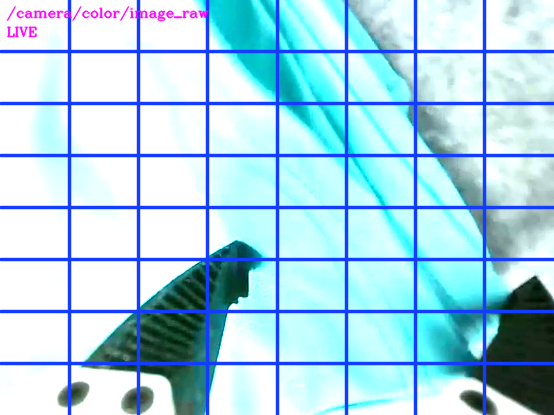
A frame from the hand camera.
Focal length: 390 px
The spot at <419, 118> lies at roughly 0.112 m from the camera.
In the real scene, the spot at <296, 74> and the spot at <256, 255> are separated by 0.058 m, point to point.
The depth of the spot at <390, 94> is 0.103 m.
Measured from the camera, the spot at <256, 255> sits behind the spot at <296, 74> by 0.024 m.
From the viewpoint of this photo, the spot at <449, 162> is 0.116 m away.
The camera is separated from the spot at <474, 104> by 0.109 m.
